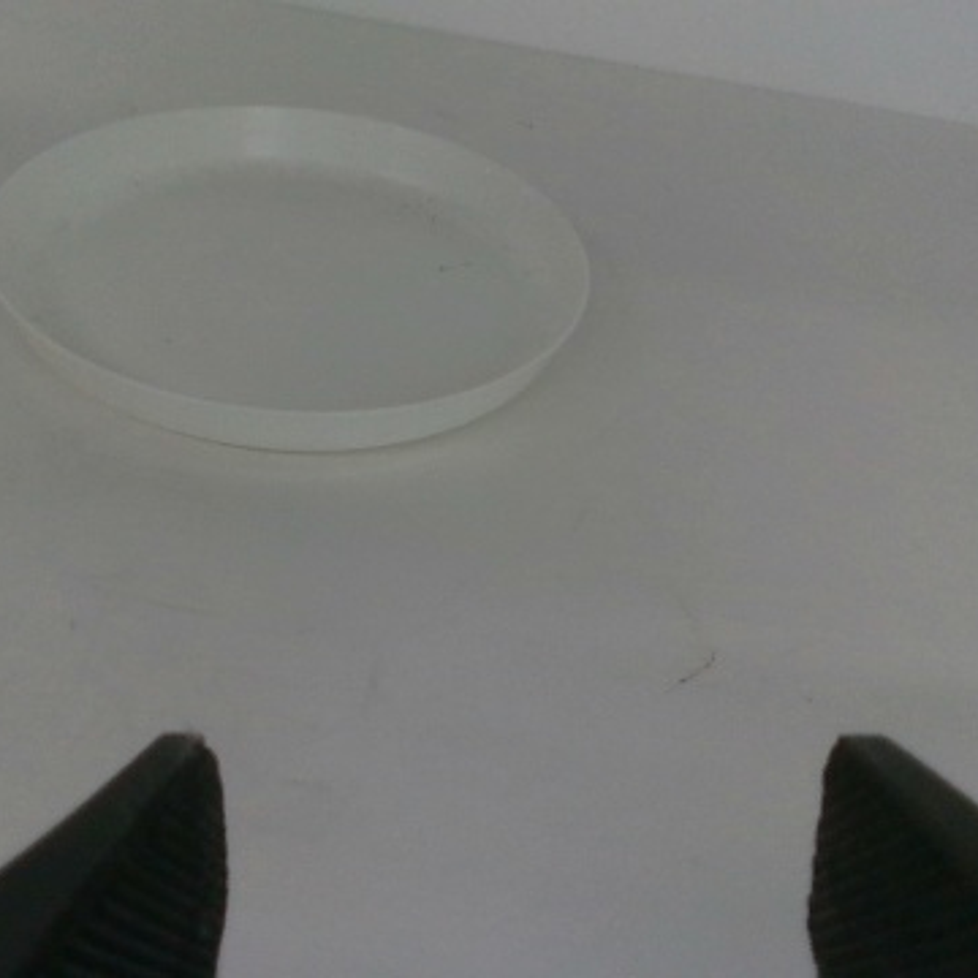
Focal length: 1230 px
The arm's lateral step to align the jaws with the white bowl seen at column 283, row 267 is 2.7 inches left.
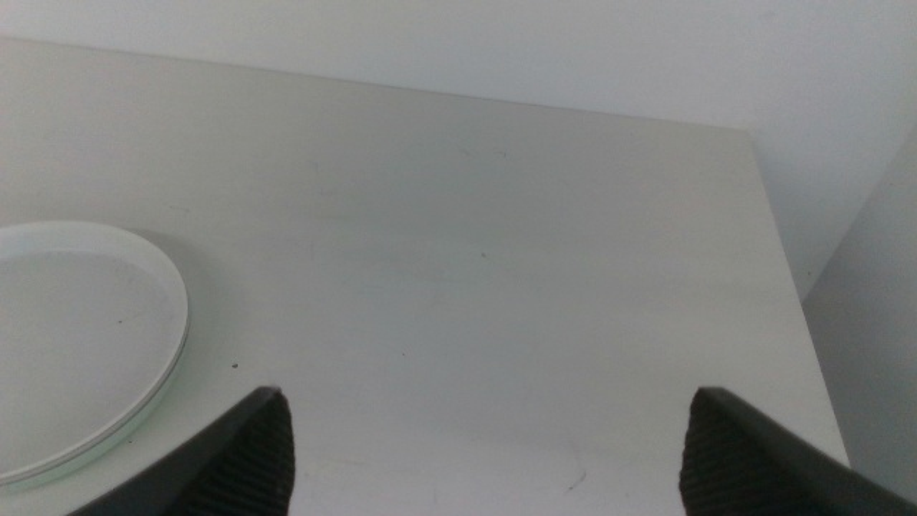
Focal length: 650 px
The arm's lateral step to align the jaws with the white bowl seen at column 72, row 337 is 9.7 inches left.
